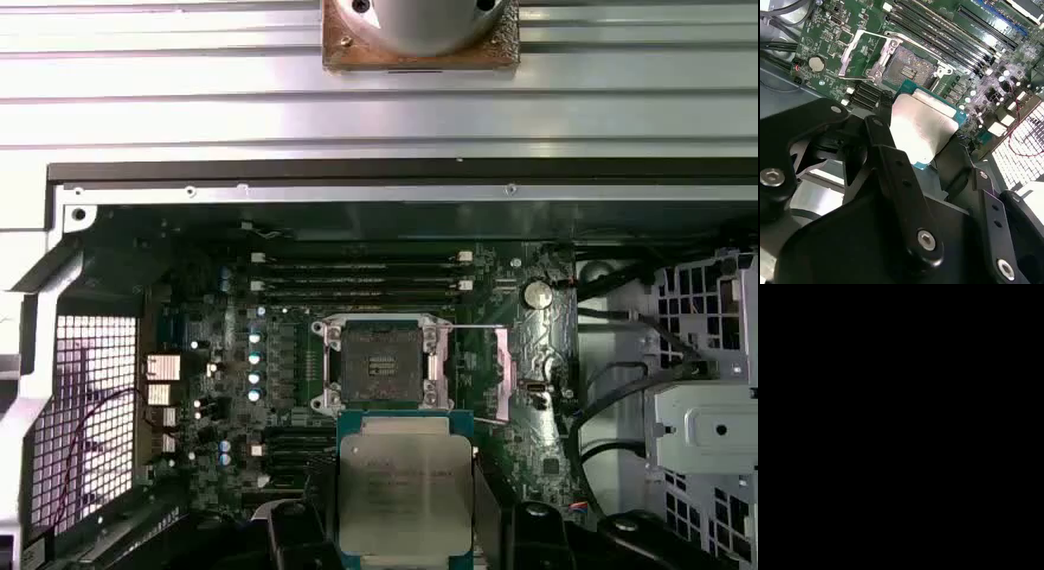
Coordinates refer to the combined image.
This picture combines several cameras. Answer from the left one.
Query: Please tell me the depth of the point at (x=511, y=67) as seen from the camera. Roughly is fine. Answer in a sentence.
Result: From the viewpoint of this photo, the point at (x=511, y=67) is 37 centimeters away.
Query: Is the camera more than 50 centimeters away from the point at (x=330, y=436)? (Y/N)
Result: N
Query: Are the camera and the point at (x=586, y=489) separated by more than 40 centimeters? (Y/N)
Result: N
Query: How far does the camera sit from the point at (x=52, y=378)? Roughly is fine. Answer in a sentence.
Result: Along the camera's viewing axis, the point at (x=52, y=378) is 22 centimeters out.
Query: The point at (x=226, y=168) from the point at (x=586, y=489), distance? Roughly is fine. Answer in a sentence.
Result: As the crow flies, the point at (x=226, y=168) to the point at (x=586, y=489) is 31 centimeters.
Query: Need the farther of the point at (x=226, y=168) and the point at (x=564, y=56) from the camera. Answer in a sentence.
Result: In this photo, of the point at (x=226, y=168) and the point at (x=564, y=56), the more distant one is the point at (x=564, y=56).
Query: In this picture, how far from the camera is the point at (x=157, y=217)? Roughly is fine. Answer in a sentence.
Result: Relative to the camera, the point at (x=157, y=217) sits at a depth of 27 centimeters.
